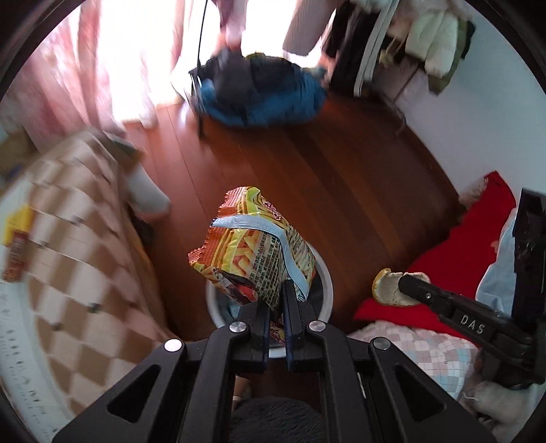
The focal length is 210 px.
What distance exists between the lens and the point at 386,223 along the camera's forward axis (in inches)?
34.96

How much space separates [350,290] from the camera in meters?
0.72

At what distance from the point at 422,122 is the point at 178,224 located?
1.79m

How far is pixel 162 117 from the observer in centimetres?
84.2

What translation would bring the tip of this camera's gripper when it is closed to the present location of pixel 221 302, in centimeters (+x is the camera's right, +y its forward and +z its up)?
(-9.8, 23.7, -9.8)

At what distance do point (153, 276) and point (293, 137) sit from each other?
875mm

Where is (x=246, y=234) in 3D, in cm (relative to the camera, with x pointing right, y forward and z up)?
(-1.4, 10.4, -0.2)

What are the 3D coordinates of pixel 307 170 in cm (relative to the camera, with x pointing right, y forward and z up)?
(14.8, 88.7, 26.8)

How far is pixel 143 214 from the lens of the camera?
2.014 feet

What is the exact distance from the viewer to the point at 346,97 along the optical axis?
1311 millimetres

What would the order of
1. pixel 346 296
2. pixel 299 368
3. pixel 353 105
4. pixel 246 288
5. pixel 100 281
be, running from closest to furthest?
1. pixel 299 368
2. pixel 246 288
3. pixel 100 281
4. pixel 346 296
5. pixel 353 105

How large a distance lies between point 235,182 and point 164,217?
29.7 centimetres

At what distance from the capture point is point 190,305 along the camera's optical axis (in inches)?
22.78

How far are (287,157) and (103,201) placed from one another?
30.62 inches

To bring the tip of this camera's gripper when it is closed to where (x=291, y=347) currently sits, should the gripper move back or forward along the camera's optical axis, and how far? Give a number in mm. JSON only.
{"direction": "back", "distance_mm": 58}

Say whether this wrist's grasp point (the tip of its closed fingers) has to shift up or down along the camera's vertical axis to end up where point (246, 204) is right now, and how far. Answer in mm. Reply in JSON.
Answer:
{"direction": "up", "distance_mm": 50}

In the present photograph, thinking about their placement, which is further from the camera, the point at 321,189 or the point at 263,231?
the point at 321,189

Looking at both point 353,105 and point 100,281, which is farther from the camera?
point 353,105

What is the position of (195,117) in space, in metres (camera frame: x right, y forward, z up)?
(-0.392, 0.878, 0.568)

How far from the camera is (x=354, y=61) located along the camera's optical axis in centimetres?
64.0

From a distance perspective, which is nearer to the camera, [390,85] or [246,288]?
[246,288]

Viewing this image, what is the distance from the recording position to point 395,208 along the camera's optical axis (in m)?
0.94

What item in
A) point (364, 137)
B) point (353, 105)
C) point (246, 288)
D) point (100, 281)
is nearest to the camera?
point (246, 288)

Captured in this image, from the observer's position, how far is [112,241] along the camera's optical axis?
0.24 m

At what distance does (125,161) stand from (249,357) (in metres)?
0.51

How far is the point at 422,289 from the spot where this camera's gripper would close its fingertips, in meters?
0.13

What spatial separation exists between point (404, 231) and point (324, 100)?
785mm
